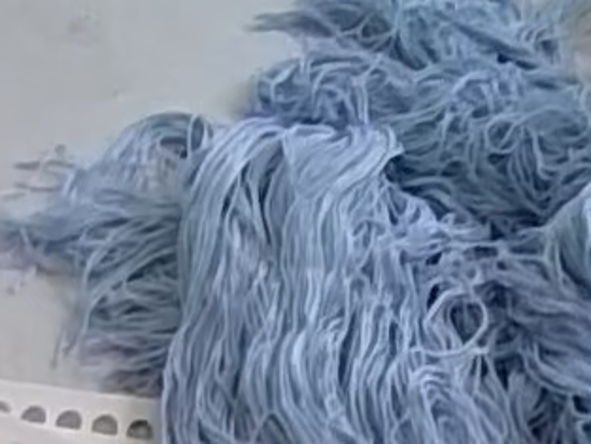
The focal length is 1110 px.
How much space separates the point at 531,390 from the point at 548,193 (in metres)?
0.111

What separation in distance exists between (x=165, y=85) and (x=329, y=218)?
14.8 cm

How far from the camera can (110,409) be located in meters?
0.424

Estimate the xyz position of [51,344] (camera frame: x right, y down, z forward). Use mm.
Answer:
(-97, 48, 448)

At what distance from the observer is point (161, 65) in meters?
0.571

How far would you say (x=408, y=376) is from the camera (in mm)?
401

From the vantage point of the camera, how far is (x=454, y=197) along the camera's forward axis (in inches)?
19.79

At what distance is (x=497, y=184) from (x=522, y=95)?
1.82 inches

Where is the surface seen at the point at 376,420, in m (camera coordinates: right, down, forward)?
(0.028, 0.068, 0.391)

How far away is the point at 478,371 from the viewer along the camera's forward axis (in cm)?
41.0

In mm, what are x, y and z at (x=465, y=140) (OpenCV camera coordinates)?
(78, -37, 507)

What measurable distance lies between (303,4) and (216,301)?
0.232 metres

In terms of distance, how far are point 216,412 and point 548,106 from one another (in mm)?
213

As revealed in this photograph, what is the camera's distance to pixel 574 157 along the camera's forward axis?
1.580 feet

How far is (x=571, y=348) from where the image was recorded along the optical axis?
0.406 meters

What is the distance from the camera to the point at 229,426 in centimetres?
40.1

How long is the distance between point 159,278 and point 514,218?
0.156 metres

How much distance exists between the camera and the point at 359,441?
382mm
